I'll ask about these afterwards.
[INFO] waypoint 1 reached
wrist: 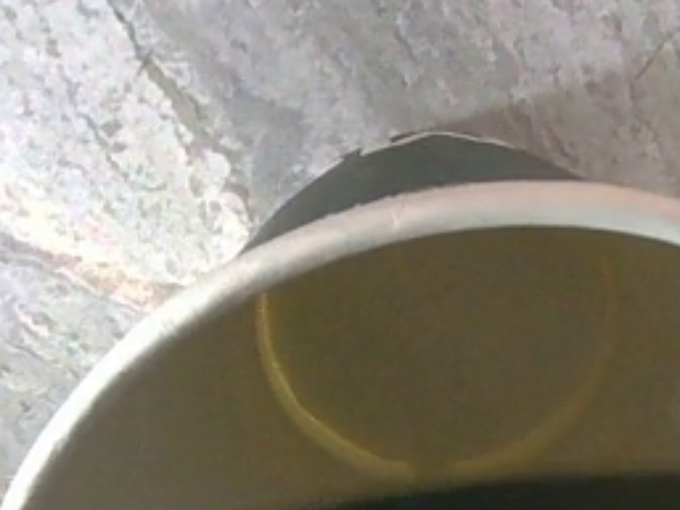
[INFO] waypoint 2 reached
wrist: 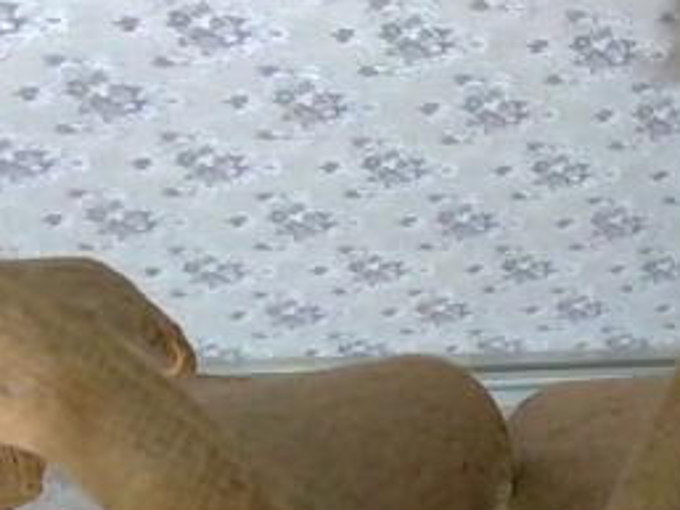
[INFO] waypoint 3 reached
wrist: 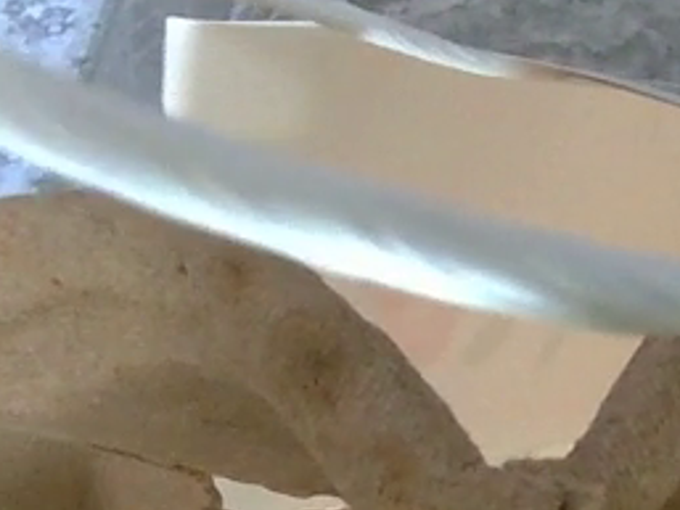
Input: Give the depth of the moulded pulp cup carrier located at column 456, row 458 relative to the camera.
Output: 0.074 metres
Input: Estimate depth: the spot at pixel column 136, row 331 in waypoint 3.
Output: 0.092 metres
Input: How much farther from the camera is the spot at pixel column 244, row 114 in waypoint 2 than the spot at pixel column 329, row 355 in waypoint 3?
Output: 0.653 metres
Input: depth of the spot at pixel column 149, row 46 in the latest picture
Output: 0.712 metres
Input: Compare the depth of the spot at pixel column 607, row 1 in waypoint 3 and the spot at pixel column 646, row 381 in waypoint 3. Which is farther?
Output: The spot at pixel column 607, row 1 in waypoint 3
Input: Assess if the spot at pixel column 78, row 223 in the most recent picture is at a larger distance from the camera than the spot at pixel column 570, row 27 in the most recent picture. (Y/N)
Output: N
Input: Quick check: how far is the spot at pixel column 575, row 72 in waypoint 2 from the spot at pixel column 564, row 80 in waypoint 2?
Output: 0.010 metres
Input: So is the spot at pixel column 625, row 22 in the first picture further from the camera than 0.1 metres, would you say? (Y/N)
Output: Y
